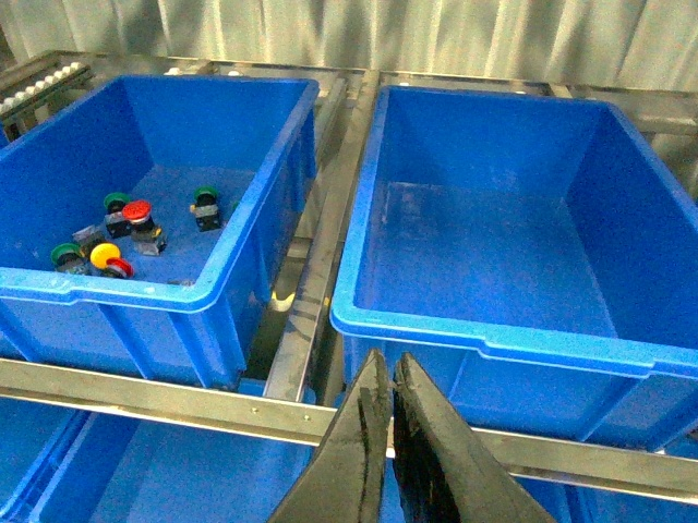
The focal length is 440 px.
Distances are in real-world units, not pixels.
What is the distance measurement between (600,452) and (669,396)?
0.288ft

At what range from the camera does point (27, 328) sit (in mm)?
429

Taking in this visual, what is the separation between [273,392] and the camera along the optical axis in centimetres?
43.7

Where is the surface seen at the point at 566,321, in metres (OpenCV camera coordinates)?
(0.281, 0.072, 0.559)

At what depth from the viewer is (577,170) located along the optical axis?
2.361 feet

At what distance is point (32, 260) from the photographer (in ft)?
1.898

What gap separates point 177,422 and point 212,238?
0.927 ft

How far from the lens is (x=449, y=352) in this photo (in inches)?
13.57

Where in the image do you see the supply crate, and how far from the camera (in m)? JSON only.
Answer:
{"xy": [165, 298], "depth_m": 0.351}

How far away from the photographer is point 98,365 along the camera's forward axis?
474mm

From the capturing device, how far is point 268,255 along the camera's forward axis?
527 mm

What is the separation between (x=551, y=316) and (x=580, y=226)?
0.198 metres

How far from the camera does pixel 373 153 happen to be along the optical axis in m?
0.538

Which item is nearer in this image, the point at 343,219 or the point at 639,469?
the point at 639,469

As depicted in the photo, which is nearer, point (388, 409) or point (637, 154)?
point (388, 409)

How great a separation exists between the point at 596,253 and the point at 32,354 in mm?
722

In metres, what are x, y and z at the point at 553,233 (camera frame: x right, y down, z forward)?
(0.326, -0.052, 0.691)

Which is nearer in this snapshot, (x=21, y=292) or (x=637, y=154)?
(x=21, y=292)

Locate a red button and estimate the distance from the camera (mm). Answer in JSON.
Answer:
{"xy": [136, 210], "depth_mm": 620}
